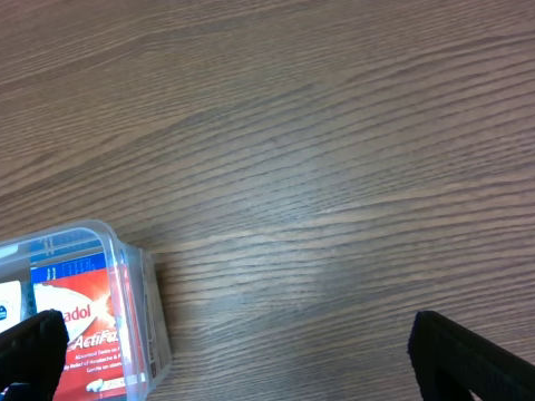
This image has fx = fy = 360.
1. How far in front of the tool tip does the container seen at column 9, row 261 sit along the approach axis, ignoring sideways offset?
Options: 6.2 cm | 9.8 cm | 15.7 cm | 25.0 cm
15.7 cm
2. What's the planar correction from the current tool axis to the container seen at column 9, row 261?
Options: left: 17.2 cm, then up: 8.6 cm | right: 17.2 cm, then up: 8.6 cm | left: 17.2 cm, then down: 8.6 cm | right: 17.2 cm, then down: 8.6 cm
left: 17.2 cm, then down: 8.6 cm
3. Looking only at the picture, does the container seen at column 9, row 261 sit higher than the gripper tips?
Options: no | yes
yes
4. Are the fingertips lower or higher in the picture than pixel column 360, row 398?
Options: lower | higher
higher
